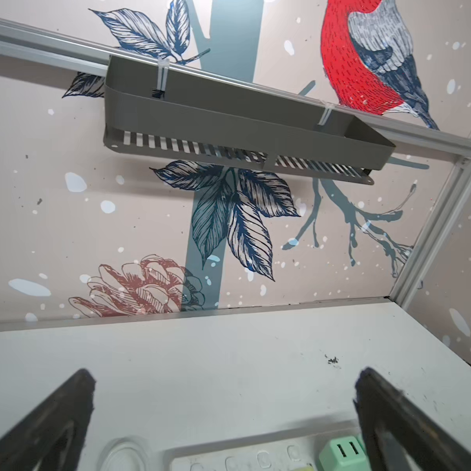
finger alignment to the teal plug: Right 13.6 centimeters, then down 26.4 centimeters.
the teal plug forward offset from the gripper tips along the gripper's axis: 9.8 centimeters.
